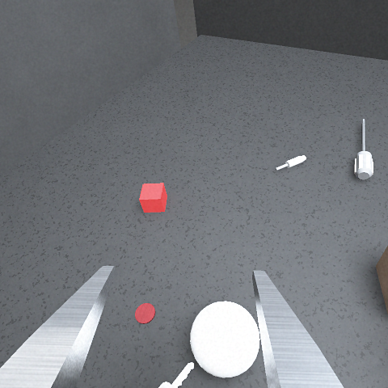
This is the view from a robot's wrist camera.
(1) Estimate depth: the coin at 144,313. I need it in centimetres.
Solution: The coin at 144,313 sits about 30.5cm away.
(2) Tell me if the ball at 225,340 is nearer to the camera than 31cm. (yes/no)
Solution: Yes.
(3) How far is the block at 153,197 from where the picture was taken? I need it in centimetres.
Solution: Maybe 37.6cm.
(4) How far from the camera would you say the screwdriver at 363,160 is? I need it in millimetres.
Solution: 381mm.
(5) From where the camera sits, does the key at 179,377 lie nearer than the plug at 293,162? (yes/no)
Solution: Yes.
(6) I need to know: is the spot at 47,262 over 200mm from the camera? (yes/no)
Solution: Yes.
